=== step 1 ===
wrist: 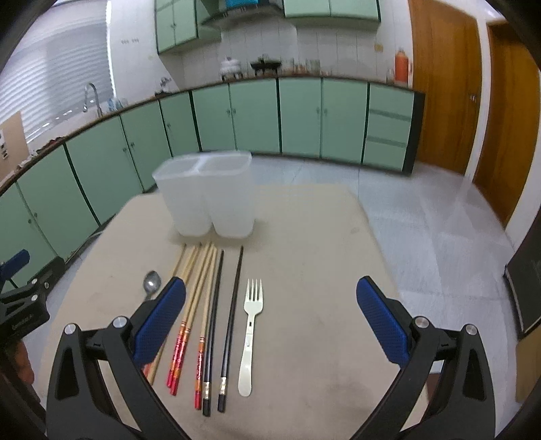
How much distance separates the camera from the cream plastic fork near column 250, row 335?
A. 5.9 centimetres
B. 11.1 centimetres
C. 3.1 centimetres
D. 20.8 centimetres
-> D.
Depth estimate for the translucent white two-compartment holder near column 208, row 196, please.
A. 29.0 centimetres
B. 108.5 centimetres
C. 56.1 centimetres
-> A.
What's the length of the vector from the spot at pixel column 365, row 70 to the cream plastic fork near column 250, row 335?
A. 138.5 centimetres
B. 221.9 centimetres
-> B.
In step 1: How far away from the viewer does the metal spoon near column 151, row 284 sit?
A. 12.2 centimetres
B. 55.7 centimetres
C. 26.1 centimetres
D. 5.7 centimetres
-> C.
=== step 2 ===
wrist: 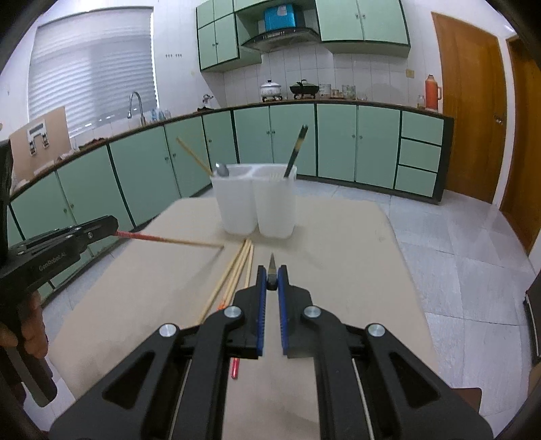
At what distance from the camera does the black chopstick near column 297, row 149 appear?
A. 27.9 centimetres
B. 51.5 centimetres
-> A.
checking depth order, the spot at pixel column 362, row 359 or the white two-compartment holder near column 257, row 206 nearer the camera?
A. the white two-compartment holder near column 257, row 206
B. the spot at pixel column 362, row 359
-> B.
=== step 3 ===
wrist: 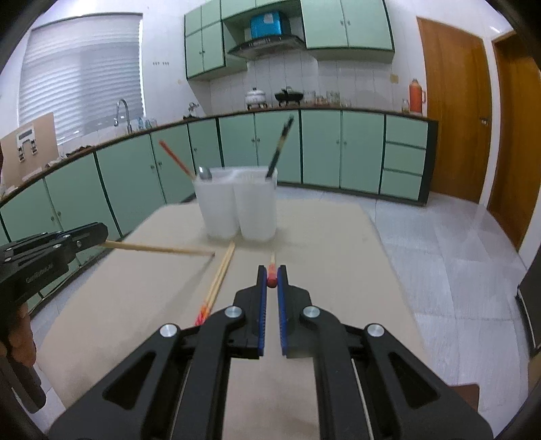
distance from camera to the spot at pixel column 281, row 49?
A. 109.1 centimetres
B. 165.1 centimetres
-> B.
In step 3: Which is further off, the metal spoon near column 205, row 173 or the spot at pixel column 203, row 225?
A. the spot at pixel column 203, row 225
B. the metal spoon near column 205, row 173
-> A.
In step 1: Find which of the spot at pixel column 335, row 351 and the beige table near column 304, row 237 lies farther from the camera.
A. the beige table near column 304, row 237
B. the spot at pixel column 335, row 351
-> A.
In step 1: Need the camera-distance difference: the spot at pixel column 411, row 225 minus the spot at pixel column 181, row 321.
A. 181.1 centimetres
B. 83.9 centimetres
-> B.
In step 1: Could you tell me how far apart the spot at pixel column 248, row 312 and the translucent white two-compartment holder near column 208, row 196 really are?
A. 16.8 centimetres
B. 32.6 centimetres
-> A.
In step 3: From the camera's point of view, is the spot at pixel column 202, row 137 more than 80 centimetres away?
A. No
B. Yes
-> B.
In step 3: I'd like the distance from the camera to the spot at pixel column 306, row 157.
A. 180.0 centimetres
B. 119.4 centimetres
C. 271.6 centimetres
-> A.
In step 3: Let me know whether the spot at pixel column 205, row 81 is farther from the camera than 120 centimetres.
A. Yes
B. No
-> A.
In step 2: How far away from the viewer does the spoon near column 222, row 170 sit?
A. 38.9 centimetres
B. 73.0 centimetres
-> A.
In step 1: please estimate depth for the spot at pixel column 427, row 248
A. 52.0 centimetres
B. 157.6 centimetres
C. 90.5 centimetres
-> C.
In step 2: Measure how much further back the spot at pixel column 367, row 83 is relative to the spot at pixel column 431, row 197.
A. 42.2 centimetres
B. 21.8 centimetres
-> B.
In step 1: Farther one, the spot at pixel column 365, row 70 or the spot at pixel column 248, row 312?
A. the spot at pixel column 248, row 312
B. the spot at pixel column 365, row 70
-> B.
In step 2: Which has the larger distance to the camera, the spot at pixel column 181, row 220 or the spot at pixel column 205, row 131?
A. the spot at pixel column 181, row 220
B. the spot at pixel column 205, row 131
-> B.
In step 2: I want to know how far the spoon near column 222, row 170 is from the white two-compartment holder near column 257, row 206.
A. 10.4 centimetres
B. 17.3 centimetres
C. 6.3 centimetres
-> A.
